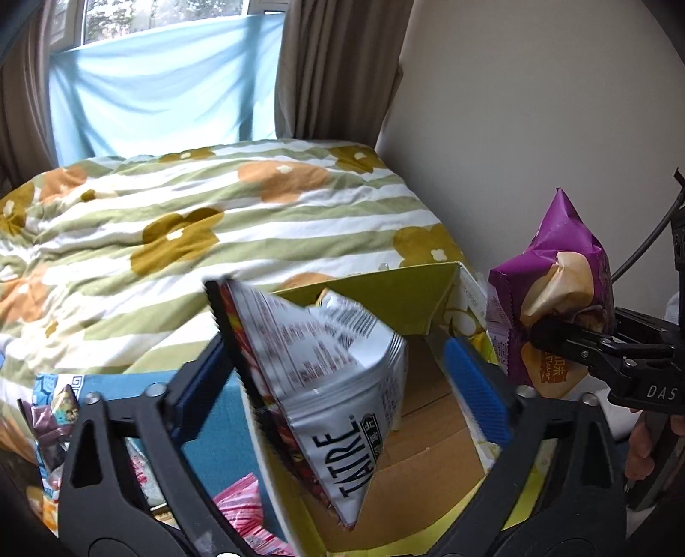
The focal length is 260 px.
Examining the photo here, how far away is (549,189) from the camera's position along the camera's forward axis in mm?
490

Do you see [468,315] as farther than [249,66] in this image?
No

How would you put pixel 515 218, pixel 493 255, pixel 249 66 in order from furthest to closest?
pixel 249 66 > pixel 493 255 > pixel 515 218

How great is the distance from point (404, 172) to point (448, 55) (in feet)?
1.768

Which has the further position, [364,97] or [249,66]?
[364,97]

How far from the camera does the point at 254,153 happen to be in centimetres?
89.2

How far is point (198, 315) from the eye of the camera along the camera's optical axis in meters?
0.470

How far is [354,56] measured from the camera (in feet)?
2.857

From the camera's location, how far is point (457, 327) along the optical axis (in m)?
0.272

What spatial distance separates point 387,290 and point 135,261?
623 mm

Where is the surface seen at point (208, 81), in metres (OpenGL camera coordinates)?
(-0.571, 0.774, -0.825)

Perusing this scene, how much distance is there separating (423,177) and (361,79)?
1.704 ft

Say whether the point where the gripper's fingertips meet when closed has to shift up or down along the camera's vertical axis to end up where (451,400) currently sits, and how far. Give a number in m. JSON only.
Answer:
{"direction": "down", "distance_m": 0.134}

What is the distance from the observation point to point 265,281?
0.568m

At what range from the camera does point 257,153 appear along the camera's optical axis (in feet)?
2.944

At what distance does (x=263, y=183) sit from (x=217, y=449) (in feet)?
2.302

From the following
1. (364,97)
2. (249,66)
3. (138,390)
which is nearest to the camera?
(138,390)

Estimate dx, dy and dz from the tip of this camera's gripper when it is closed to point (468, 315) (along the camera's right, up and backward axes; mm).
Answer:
(139, -23, -133)

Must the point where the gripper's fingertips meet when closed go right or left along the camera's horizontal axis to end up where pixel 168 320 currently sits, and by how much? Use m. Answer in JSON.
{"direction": "left", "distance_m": 0.351}

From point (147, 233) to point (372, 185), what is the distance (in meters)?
0.730

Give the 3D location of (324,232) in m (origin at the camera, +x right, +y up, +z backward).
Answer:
(-0.048, 0.083, -0.707)

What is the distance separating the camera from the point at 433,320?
30.4 cm

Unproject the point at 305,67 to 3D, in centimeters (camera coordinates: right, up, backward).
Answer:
(-14.3, 76.7, -82.5)

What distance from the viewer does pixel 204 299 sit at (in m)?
0.495

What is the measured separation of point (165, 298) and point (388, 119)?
1134mm

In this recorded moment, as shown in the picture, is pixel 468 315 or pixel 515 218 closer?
pixel 468 315

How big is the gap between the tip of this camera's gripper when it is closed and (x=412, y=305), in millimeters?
173
